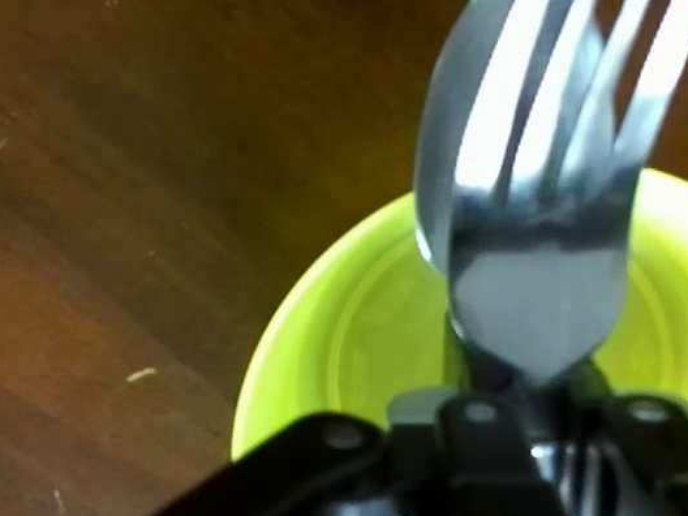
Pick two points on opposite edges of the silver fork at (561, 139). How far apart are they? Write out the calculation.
Real size ≈ 3.0 cm
Edges: (470, 113), (644, 163)
Size in the image = √((644 - 470)² + (163 - 113)²) = 181 px
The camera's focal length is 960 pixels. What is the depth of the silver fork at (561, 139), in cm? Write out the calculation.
Depth = focal length × real size / size in the image = 960 × 3.0 / 181 = 15.9 cm
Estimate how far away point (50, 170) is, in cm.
21.3
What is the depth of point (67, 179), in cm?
21.3
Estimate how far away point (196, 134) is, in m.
0.211
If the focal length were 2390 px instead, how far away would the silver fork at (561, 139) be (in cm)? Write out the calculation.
Depth = focal length × real size / size in the image = 2390 × 3.0 / 181 = 39.6 cm
